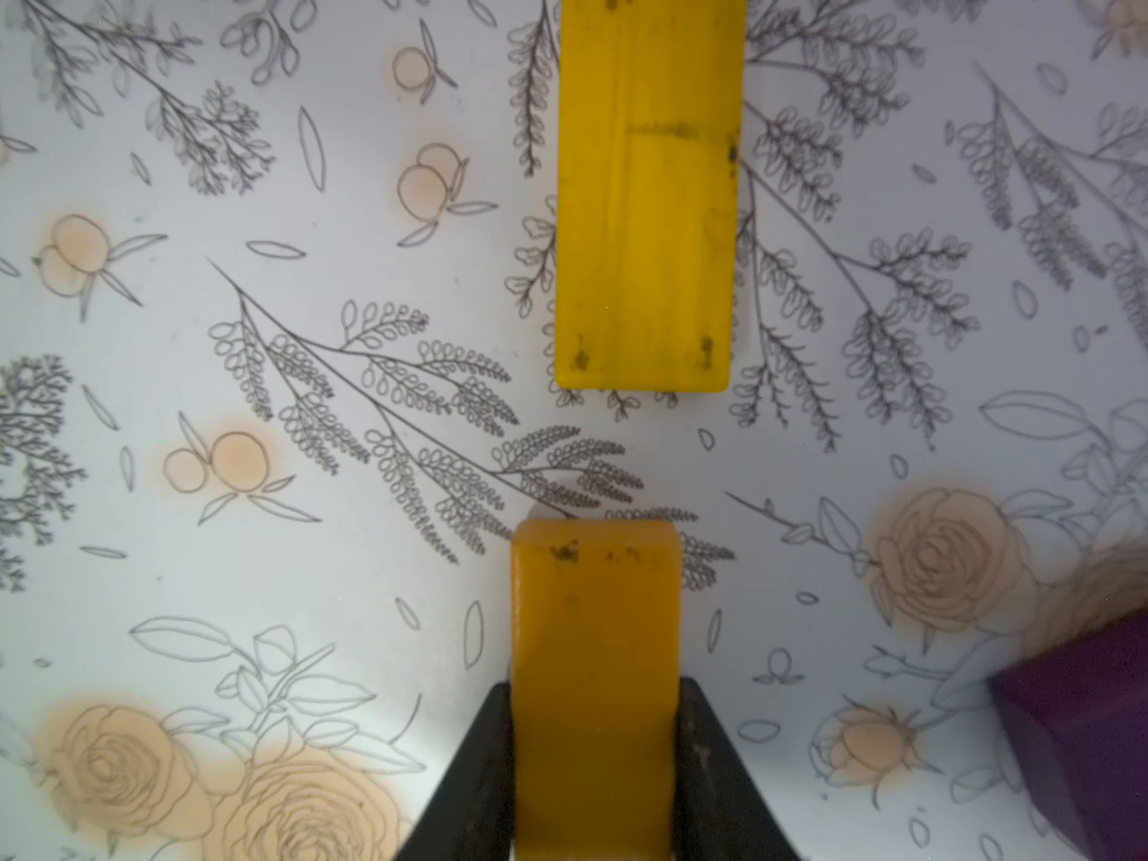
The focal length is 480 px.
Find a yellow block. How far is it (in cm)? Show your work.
Pixel: (651, 55)
Edges: (559, 192), (735, 195)
Apparent span = sqrt((735 - 559)^2 + (195 - 192)^2) = 176 px
Real span: about 2.9 cm
Depth = focal length * real span / apparent span = 480 * 2.9 / 176 = 7.9 cm
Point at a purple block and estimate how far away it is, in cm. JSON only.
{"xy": [1134, 712], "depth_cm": 8.5}
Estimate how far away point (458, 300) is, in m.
0.094
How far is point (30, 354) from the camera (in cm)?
9.5
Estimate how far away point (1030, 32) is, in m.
0.090
